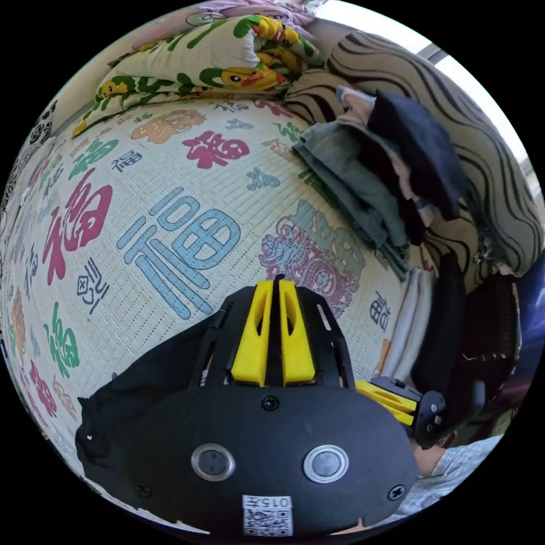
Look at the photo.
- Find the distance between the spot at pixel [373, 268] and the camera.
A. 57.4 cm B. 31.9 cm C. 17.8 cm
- B
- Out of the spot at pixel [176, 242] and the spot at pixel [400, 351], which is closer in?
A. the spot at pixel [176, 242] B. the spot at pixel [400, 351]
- A
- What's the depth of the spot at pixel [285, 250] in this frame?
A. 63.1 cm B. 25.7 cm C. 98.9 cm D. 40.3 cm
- B
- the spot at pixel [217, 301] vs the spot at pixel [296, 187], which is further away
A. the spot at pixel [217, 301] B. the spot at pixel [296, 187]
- B
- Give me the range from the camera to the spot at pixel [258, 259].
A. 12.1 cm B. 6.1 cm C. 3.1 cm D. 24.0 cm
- D
